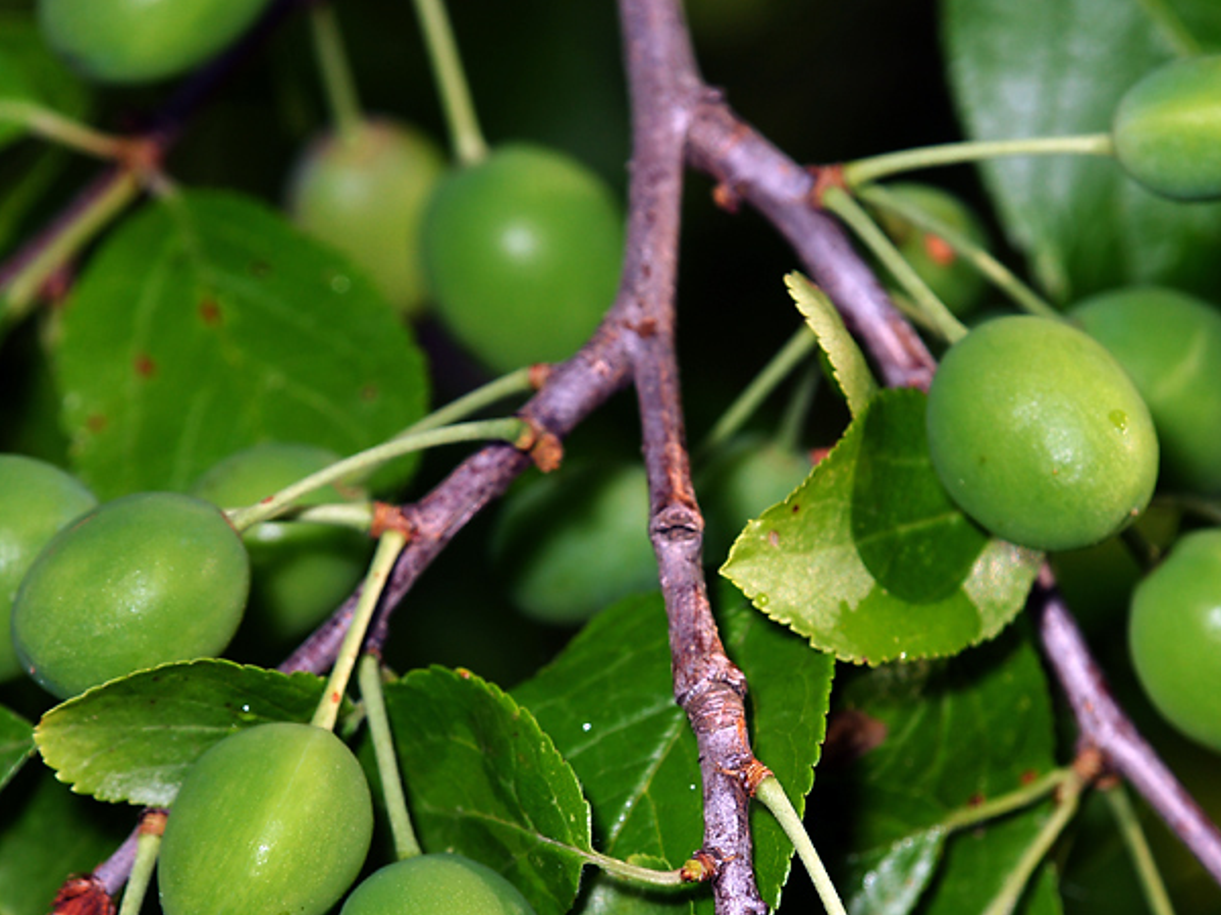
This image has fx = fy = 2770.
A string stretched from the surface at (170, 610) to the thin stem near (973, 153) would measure 7.1 cm.
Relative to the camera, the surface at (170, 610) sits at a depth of 18.7 cm.
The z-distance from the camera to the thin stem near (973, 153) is 21.3 cm.
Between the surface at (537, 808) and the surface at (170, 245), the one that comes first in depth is the surface at (537, 808).
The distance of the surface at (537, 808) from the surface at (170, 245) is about 8.9 cm.
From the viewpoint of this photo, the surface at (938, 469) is 19.5 cm away.
